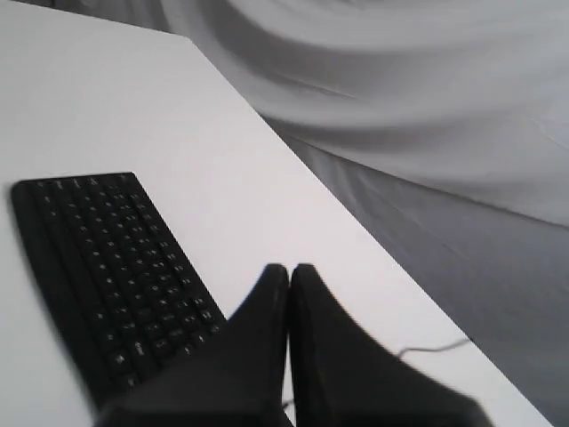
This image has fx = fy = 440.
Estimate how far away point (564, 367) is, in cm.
106.8
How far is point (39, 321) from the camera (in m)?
0.399
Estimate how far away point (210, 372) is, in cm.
6.4
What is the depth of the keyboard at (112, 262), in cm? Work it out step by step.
True size: about 15.6 cm
Opposite edges: (46, 304), (167, 228)
Size in pixels = sqrt((167 - 46)^2 + (304 - 228)^2) = 143 px
Depth = focal length * true size / size in pixels = 440 * 15.6 / 143 = 48.0 cm
